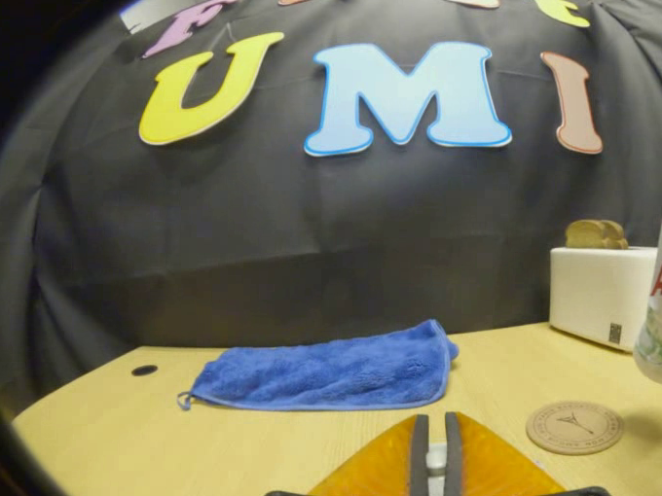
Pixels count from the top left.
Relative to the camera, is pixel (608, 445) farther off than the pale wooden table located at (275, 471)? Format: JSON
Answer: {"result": false}
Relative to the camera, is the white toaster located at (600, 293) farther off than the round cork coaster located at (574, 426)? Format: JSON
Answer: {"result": true}
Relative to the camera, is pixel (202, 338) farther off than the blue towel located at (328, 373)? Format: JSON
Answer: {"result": true}
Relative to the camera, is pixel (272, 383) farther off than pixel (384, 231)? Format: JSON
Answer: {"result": false}
